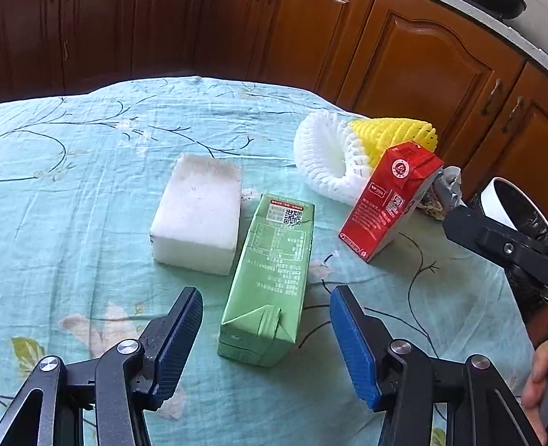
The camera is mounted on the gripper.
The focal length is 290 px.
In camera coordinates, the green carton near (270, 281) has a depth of 13 cm.
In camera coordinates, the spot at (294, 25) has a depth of 85 cm.
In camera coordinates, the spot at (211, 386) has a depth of 13 cm.
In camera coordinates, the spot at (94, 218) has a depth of 17 cm.
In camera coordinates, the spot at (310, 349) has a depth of 15 cm.
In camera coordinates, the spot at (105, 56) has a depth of 100 cm.
